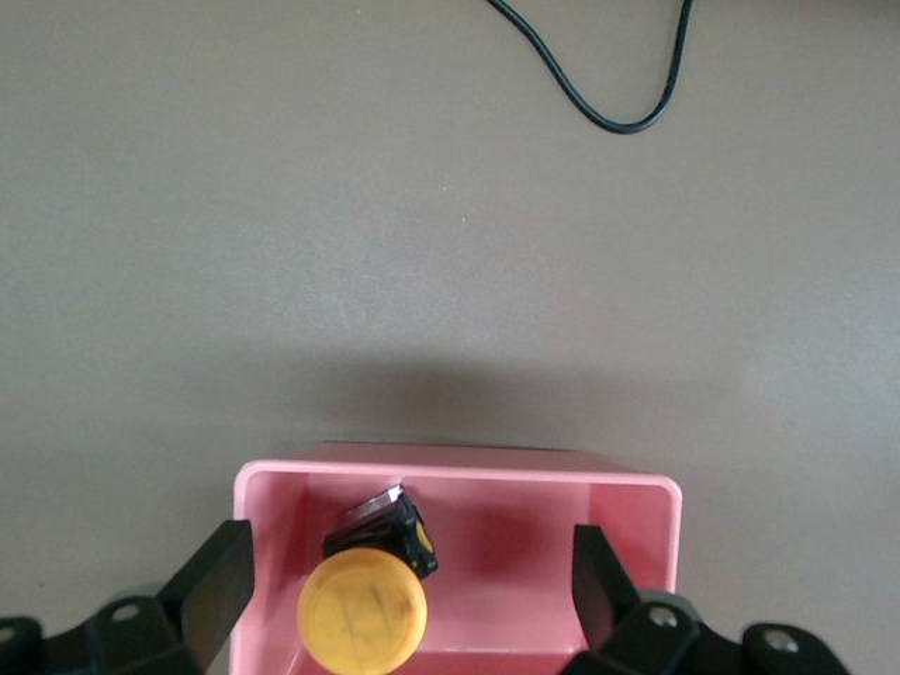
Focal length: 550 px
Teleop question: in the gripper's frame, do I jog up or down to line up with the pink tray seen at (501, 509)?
Down
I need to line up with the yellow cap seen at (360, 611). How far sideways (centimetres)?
Left 1.7 centimetres
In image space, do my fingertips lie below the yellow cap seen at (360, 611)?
No
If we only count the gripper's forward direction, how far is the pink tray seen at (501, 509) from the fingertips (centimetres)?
Approximately 7.7 centimetres
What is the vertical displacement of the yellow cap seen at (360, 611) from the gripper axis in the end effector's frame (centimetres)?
Down 2.0 centimetres
